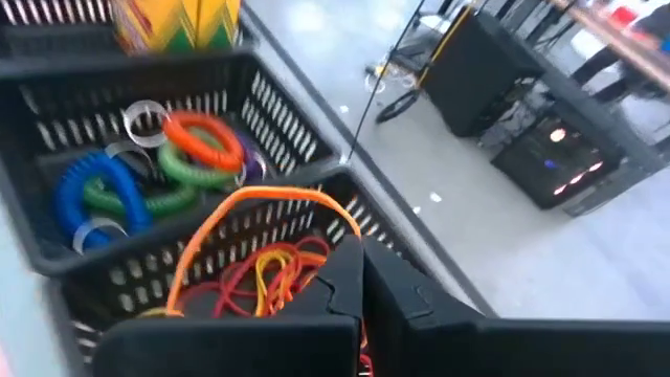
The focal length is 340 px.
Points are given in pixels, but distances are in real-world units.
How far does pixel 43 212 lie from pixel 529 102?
8.289 feet

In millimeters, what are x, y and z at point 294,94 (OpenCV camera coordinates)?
(-25, -64, 226)

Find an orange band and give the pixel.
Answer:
[268,193]

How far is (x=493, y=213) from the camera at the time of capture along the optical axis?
1.94m

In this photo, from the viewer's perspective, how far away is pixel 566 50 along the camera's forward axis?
2254mm

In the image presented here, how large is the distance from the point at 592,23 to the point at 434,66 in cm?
84.9

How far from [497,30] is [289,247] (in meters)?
2.31

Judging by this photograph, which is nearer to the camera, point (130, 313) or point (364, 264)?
point (364, 264)

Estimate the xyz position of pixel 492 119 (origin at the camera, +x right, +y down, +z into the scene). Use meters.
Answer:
(1.069, -0.475, 2.250)

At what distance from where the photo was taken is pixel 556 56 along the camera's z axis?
7.158ft

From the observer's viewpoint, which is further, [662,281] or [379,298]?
[662,281]

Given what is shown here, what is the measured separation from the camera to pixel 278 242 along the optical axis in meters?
0.22

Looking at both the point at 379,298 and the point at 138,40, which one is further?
the point at 138,40

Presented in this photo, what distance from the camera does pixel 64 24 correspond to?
260mm

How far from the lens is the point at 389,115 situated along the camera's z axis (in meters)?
2.06

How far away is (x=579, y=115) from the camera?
1.91 metres

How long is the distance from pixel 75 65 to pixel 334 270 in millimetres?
189

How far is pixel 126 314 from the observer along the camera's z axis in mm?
164
